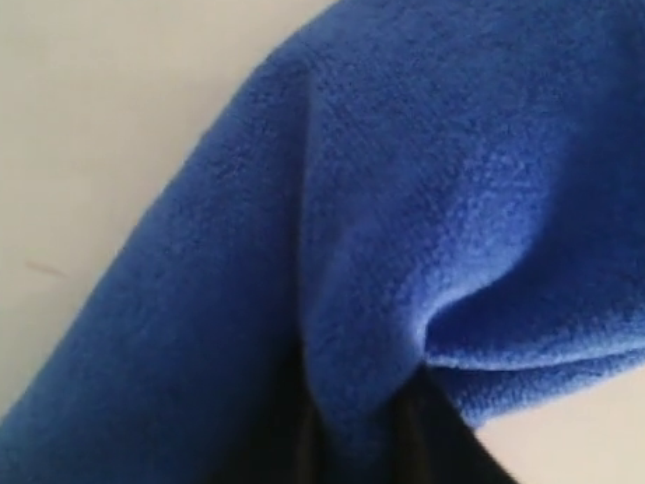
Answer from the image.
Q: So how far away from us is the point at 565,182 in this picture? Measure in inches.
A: 4.2 in
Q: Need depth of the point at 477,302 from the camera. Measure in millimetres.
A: 109 mm
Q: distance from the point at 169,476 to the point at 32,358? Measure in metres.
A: 0.038 m
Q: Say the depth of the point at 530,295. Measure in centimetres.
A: 10.9 cm
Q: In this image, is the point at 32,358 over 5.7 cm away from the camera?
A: Yes
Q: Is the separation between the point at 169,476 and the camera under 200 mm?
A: Yes
